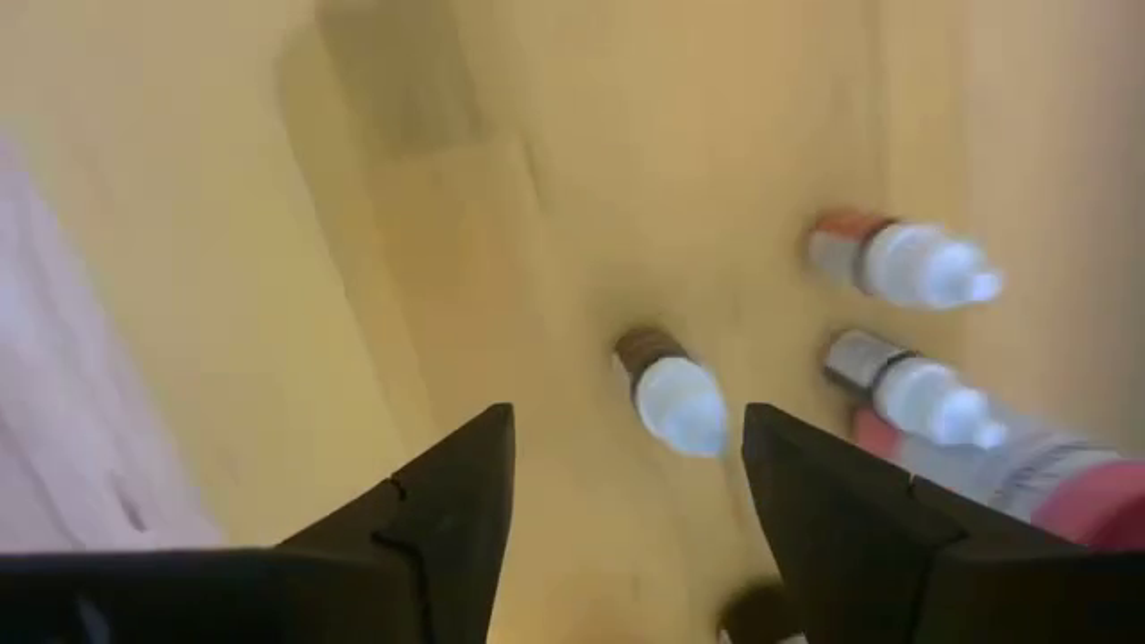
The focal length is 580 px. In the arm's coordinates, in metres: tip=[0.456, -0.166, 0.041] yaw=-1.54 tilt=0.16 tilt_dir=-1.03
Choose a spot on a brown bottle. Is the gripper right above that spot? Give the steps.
Brown bottle: at (668, 389)
Going straight down, the gripper lands at: (588, 345)
Offset right in the picture: about 0.011 m
Offset up in the picture: about 0.001 m
Picture right, in the arm's axes = (cos(yaw), sin(yaw)) = (cos(-1.54), sin(-1.54)) = (0.031, -1.000)
Picture up, in the arm's axes = (-sin(yaw), cos(yaw)) = (1.000, 0.031)
Move = offset right * picture right + offset up * picture up = 0.011 * (0.031, -1.000) + 0.001 * (1.000, 0.031) = (0.001, -0.011) m
Target = tip + move = (0.456, -0.166) + (0.001, -0.011) = (0.457, -0.177) m
Length of the move = sqrt(0.001^2 + (-0.011)^2) = 0.011 m
Lined up (within 0.02 m)? 0.011 < 0.02, so yes
